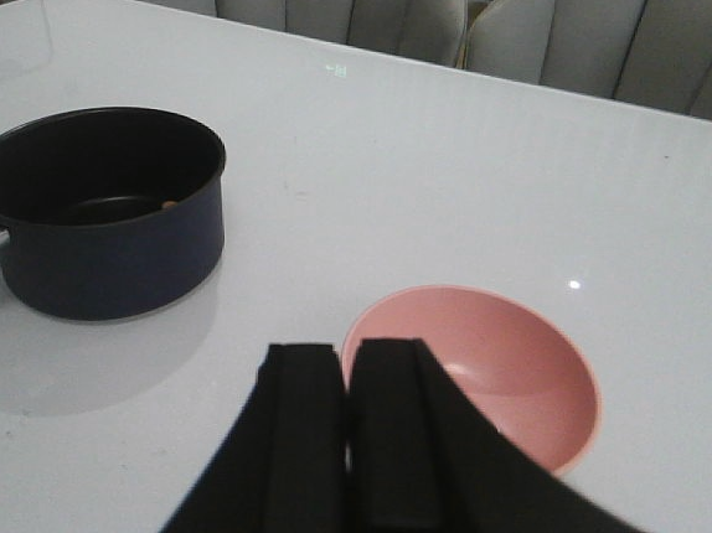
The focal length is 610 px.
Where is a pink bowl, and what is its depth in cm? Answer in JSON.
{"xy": [485, 372], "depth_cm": 37.6}
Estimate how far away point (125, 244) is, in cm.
37.9
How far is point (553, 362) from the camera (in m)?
0.354
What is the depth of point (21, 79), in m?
0.748
